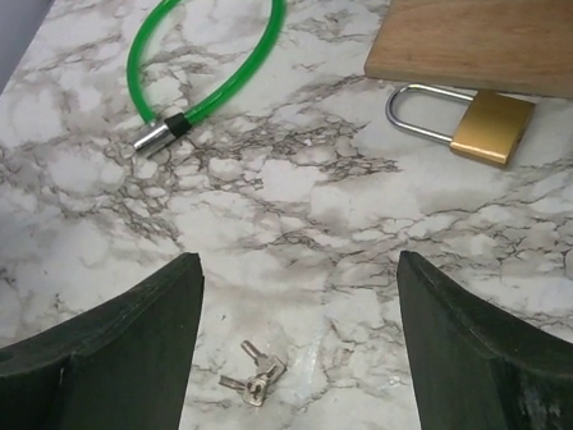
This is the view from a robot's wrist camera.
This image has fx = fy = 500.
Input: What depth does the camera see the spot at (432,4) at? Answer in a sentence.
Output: Measured from the camera, the spot at (432,4) is 17.5 in away.
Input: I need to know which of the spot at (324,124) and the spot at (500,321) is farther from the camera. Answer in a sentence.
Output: Ranking the spot at (324,124) and the spot at (500,321) by depth, the farther comes out as the spot at (324,124).
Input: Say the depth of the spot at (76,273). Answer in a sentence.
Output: From the viewpoint of this photo, the spot at (76,273) is 19.4 in away.
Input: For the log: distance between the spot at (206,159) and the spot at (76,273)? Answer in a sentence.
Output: The distance separating the spot at (206,159) and the spot at (76,273) is roughly 6.5 in.
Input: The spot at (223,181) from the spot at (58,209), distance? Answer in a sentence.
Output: The real-world distance between the spot at (223,181) and the spot at (58,209) is approximately 7.7 in.
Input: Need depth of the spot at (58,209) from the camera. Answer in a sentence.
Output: The camera sees the spot at (58,209) at a depth of 21.3 in.
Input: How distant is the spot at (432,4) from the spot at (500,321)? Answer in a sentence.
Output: The segment joining the spot at (500,321) and the spot at (432,4) has a length of 16.7 in.
